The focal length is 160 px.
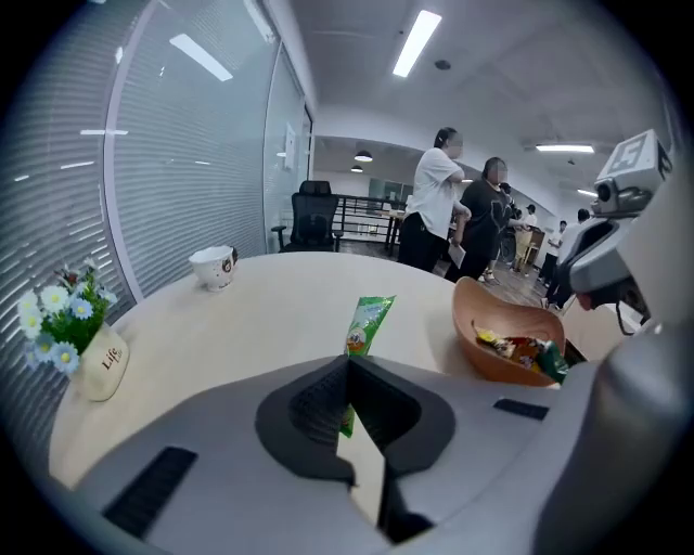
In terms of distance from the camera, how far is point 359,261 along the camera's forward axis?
1.830 ft

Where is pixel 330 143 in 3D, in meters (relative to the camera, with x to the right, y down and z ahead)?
(-0.334, -2.748, 2.766)

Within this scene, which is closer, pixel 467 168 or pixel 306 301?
pixel 306 301

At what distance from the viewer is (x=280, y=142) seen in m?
1.204

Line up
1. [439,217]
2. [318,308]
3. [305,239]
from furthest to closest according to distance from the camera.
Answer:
1. [305,239]
2. [439,217]
3. [318,308]

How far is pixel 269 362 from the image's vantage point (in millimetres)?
201

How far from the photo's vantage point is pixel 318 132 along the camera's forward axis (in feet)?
7.757

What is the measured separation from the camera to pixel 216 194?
0.622 meters

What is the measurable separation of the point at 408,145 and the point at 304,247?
9.582 feet

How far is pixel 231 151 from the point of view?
2.089ft

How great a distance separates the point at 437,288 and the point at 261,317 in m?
0.444

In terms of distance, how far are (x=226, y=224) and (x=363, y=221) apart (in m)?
3.165

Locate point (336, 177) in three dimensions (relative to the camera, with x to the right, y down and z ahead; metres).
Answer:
(-0.223, -2.282, 3.335)

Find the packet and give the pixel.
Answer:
(368,324)

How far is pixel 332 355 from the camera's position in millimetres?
227

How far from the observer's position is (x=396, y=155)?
3.101 m

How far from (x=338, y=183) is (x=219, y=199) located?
3.294 meters

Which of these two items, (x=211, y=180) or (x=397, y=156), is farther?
(x=397, y=156)
